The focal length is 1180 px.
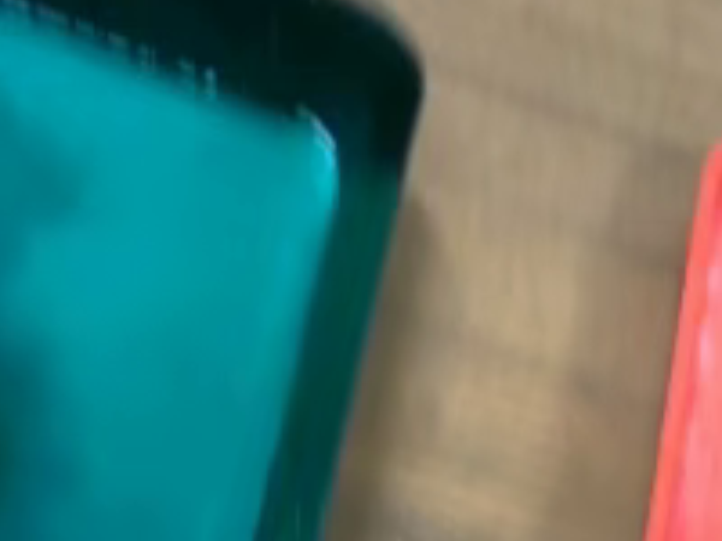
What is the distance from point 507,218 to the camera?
0.314 metres

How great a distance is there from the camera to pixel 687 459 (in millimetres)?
277

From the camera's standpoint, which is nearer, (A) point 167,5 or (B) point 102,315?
(B) point 102,315

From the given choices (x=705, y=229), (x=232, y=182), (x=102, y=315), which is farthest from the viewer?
(x=705, y=229)

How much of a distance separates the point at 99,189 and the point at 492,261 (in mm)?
99

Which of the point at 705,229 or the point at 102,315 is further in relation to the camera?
the point at 705,229

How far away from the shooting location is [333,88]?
294 mm

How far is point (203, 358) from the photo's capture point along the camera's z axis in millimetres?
253

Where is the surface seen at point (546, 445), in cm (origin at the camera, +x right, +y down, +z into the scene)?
(4.4, 4.1, 27.2)

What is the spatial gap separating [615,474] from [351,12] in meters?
0.125

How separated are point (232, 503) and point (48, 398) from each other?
0.042m

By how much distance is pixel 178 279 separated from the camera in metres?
0.264

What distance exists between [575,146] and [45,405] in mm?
175

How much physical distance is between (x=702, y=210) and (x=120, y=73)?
154 millimetres

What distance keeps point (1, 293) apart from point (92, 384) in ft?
0.089

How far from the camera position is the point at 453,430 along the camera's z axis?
0.873ft

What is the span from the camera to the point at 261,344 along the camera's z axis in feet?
0.854

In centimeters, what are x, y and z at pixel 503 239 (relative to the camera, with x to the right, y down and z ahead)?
(3.8, -0.8, 30.9)

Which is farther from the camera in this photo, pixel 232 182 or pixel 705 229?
pixel 705 229

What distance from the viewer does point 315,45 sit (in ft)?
0.946

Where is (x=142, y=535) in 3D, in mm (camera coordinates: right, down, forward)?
(-42, 51, 225)

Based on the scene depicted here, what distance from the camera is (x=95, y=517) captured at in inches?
8.81

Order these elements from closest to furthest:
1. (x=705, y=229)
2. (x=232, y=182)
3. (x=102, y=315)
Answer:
1. (x=102, y=315)
2. (x=232, y=182)
3. (x=705, y=229)
